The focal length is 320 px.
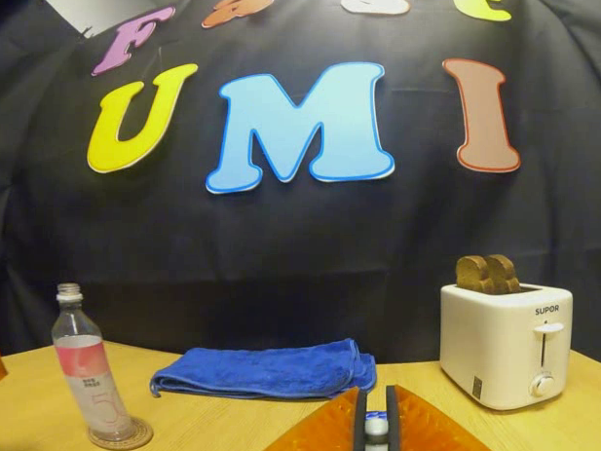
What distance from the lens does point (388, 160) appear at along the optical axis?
1.774 feet

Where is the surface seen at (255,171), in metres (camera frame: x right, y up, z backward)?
(-0.087, 0.114, -0.575)

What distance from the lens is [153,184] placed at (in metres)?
0.604

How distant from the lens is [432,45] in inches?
23.14

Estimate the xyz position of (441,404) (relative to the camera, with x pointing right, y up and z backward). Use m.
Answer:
(0.173, -0.267, -0.311)

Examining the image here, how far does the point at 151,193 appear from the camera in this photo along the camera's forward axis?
60.2cm

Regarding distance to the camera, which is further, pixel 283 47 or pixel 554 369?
pixel 283 47

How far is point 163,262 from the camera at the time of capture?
585 millimetres

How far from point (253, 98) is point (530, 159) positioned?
605 mm

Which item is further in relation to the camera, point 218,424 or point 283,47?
point 283,47

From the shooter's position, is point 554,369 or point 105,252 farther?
point 105,252

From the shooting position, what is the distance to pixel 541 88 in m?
0.524

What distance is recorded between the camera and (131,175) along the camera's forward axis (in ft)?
2.007

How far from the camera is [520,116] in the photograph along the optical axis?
1.733 feet

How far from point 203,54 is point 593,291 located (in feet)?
3.641

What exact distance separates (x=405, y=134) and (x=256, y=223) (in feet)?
1.099

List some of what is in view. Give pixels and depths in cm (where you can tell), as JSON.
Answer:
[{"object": "teapot lid", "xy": [376, 427]}, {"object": "toaster", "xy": [507, 344], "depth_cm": 25.5}]

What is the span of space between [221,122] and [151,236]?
296 mm
